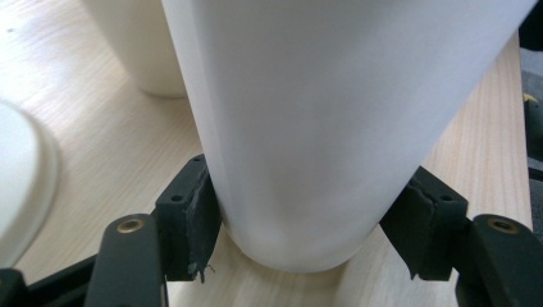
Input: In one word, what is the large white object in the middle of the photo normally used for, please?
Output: Drinking
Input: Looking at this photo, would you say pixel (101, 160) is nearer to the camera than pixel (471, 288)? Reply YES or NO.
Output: NO.
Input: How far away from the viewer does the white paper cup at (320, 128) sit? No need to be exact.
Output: 0.05 m.
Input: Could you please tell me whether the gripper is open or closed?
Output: Closed around a white cup
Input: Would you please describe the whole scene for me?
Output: A black two-fingered gripper has a plain white cup between its fingers, above a light wood-grain surface. Another white cup stands behind it to the left, and part of a round white object is visible at the left edge. Beyond the surface on the right, there are some dark and grey areas.
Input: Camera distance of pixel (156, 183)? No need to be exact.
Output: 0.12 m.
